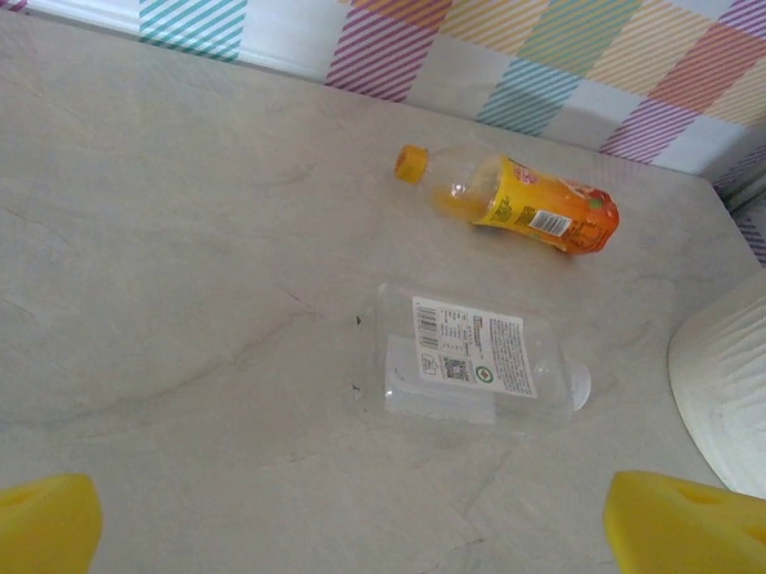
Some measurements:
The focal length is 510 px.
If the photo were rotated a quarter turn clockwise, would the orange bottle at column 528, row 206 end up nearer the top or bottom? bottom
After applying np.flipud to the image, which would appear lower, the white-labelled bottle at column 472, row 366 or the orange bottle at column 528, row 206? the orange bottle
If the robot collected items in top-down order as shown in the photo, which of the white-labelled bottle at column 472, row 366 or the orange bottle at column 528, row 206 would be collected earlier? the orange bottle
